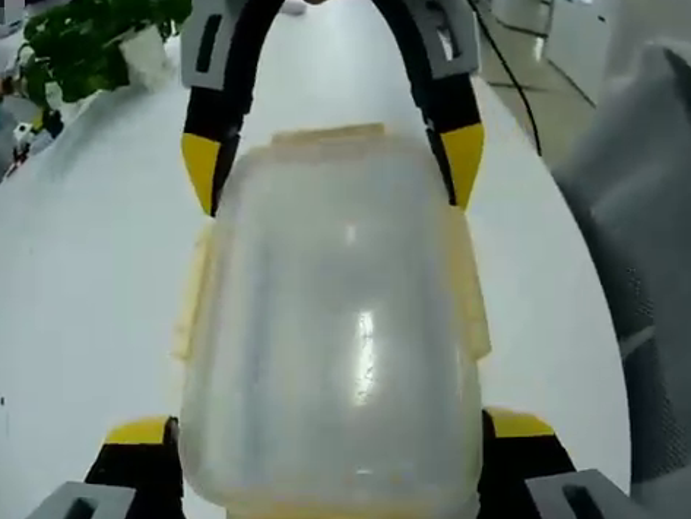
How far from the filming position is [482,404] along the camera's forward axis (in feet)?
0.49

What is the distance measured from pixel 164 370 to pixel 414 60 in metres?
0.23

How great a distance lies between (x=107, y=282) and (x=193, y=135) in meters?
0.18

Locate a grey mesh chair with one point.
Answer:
(685, 274)

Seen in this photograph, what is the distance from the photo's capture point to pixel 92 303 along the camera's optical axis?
0.20m

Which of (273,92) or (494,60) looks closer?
(273,92)

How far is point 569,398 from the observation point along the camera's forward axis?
0.14 m

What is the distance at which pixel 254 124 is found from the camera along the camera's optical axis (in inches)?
11.46

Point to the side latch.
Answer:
(193, 296)

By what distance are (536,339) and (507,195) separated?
0.12 metres

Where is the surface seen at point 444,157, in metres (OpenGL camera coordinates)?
(0.047, 0.048, -0.135)

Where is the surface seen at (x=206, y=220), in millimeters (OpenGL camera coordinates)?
(-112, 33, -232)

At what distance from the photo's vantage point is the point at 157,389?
166 millimetres

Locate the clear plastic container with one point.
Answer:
(327, 332)

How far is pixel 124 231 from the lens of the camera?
0.24m

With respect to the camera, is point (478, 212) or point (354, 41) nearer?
point (478, 212)

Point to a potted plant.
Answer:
(94, 32)

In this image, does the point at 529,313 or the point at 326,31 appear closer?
the point at 529,313

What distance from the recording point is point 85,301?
205mm

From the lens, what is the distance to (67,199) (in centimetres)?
28.9

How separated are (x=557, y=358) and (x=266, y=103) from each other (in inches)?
14.24

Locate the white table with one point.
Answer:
[41,317]
